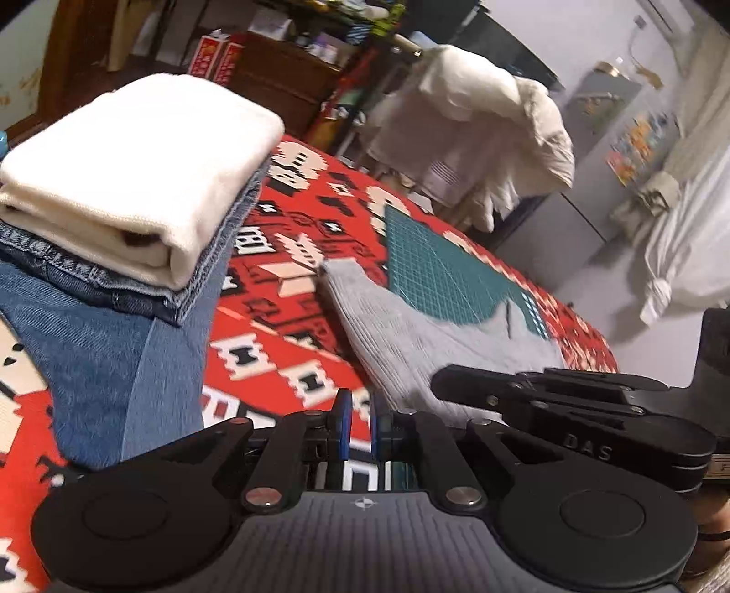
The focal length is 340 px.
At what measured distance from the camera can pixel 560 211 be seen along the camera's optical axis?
145.5 centimetres

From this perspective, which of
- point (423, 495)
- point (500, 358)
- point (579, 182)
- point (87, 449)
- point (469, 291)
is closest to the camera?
point (423, 495)

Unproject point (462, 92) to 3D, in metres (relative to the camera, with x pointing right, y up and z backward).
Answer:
(0.226, 0.518, -0.629)

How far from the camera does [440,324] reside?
298mm

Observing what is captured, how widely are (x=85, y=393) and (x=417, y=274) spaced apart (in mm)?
316

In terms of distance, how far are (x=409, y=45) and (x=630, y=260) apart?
60.62 inches

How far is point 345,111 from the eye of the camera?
1359mm

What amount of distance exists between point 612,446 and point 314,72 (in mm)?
1674

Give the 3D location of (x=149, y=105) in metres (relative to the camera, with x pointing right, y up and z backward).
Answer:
(-0.150, 0.149, -0.166)

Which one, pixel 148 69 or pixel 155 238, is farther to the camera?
pixel 148 69

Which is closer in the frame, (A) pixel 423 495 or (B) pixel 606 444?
(A) pixel 423 495

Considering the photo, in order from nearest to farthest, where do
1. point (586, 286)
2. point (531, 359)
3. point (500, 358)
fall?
point (500, 358) → point (531, 359) → point (586, 286)

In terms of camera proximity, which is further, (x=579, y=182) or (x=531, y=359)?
(x=579, y=182)

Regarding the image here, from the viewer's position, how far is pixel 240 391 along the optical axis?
176 millimetres

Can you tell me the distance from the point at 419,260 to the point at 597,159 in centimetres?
151.4

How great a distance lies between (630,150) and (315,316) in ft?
5.912

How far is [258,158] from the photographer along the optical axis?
0.212 meters

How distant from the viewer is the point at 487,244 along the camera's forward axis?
1.706m

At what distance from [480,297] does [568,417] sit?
31.1 cm

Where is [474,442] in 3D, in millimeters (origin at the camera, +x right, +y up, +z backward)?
(30, -34, -86)

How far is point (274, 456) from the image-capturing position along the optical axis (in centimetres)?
7.8

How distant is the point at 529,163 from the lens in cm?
83.1

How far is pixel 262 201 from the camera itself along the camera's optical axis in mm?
292
